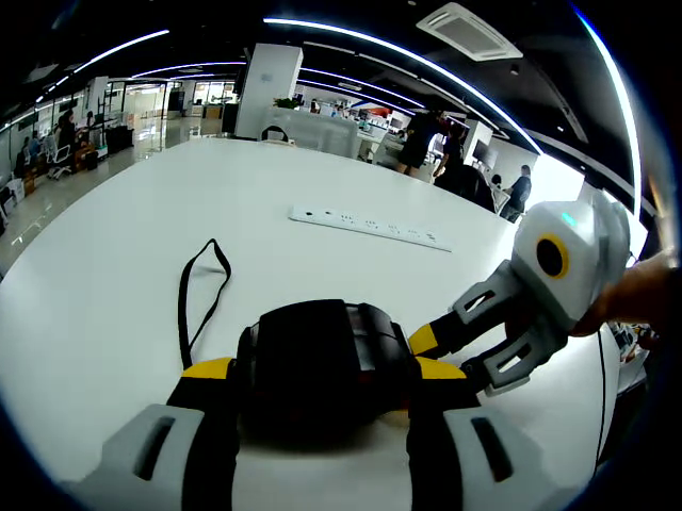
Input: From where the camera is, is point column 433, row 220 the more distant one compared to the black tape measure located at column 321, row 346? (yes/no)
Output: yes
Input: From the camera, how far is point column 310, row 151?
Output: 77cm
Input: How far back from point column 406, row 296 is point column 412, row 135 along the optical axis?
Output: 219cm
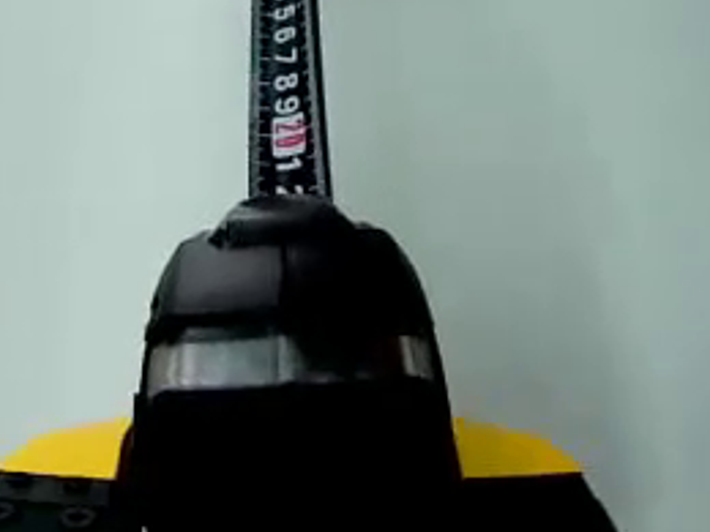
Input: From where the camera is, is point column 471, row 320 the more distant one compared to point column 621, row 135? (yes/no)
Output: no
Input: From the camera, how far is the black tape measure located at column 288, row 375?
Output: 8cm
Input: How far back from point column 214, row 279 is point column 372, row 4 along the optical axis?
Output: 11cm
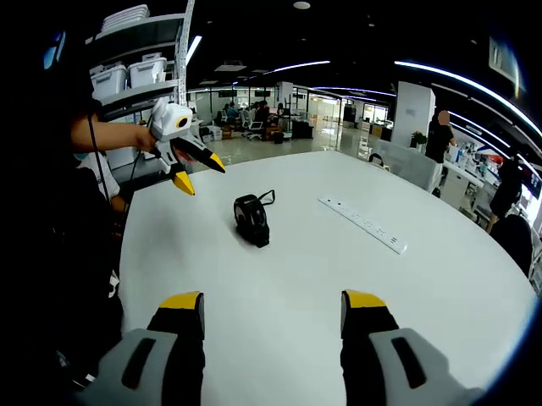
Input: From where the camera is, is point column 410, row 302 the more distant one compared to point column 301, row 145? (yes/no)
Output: no
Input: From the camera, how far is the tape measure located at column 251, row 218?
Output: 34cm
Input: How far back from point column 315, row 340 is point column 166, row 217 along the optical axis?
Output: 24cm
